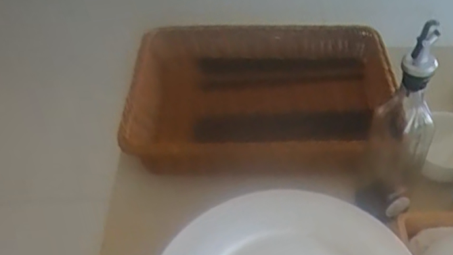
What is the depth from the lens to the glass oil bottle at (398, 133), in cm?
55.3
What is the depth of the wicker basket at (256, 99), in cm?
77.1
